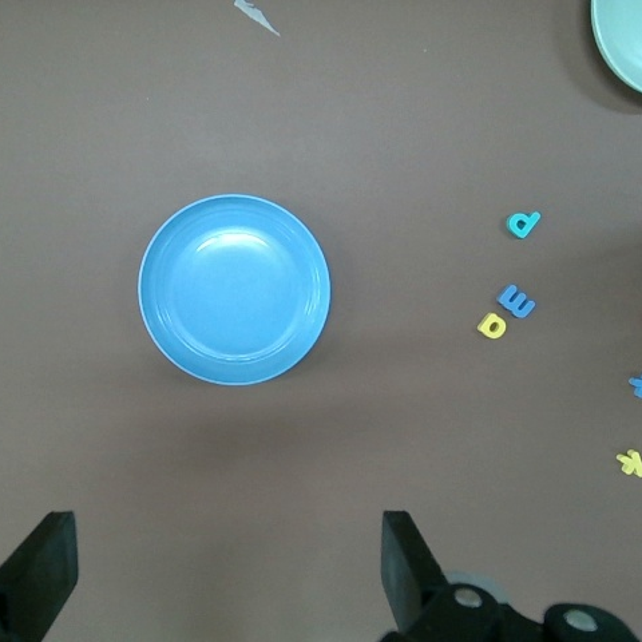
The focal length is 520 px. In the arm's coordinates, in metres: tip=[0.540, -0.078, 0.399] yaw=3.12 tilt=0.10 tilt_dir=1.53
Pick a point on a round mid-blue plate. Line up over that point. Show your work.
Round mid-blue plate: pixel (234, 281)
Going straight down, the gripper lands at: (254, 314)
Gap right in the picture ≈ -0.021 m
Gap up in the picture ≈ 0.035 m
Picture right, in the arm's axes = (cos(yaw), sin(yaw)) = (cos(3.12), sin(3.12)) = (-1.000, 0.022)
Picture up, in the arm's axes = (-sin(yaw), cos(yaw)) = (-0.022, -1.000)
Move = gap right * picture right + gap up * picture up = -0.021 * (-1.000, 0.022) + 0.035 * (-0.022, -1.000) = (0.020, -0.035) m
Goal = tip + move = (0.540, -0.078) + (0.020, -0.035) = (0.560, -0.113) m
Length of the move = sqrt(0.020^2 + (-0.035)^2) = 0.040 m
Lined up before moving (within 0.02 m)? 0.040 >= 0.02, so no
